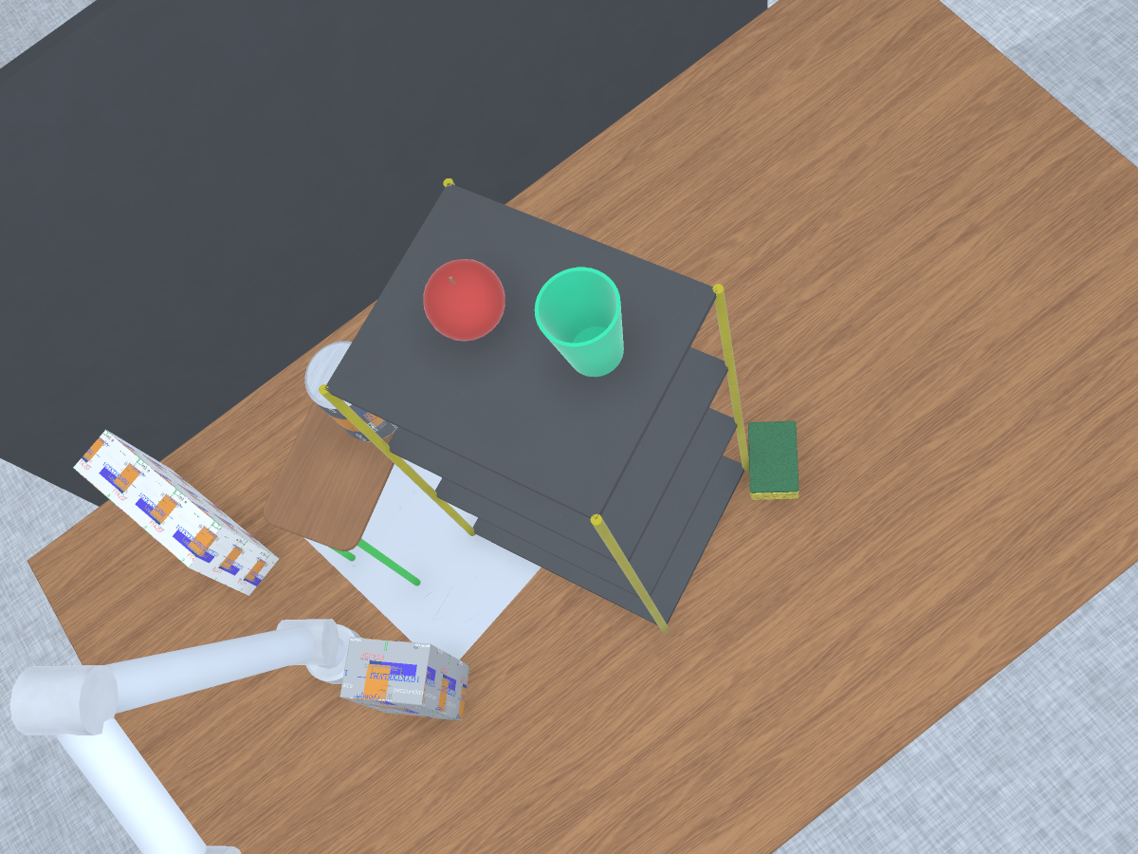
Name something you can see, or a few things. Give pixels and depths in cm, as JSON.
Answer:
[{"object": "cup", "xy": [581, 319], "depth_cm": 98.0}, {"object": "sponge", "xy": [773, 460], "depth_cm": 140.4}]

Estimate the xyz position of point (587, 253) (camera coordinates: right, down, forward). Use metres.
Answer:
(0.016, -0.149, 1.022)

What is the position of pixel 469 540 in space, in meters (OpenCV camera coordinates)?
(-0.124, 0.142, 1.479)

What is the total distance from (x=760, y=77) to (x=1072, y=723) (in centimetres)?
131.7

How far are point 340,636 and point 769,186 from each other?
79.8 centimetres

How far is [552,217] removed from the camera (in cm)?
161.3

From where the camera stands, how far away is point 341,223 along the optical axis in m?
1.85

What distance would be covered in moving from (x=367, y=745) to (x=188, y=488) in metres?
0.40

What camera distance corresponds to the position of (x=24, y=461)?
1.82 meters

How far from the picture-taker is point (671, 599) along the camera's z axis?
1399 millimetres

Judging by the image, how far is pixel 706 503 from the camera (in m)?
1.43

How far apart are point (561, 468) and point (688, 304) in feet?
0.57

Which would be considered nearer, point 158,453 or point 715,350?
point 715,350

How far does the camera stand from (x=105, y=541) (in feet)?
5.17

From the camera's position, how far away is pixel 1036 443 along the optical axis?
138.9 centimetres

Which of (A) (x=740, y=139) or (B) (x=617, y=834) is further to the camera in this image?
(A) (x=740, y=139)

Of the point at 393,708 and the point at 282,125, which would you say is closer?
the point at 393,708

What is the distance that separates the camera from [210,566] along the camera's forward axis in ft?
4.58
